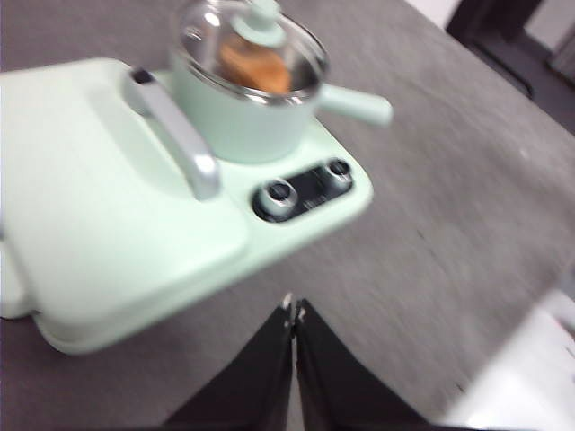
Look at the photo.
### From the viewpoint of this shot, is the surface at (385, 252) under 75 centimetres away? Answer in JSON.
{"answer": true}

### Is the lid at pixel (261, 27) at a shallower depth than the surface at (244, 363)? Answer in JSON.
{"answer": false}

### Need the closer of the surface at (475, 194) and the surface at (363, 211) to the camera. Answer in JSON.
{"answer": "surface at (363, 211)"}

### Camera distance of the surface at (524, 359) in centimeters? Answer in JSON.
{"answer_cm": 45}

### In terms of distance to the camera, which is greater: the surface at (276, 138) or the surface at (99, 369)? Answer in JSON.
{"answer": "surface at (276, 138)"}

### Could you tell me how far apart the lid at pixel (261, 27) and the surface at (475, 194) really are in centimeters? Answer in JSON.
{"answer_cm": 40}

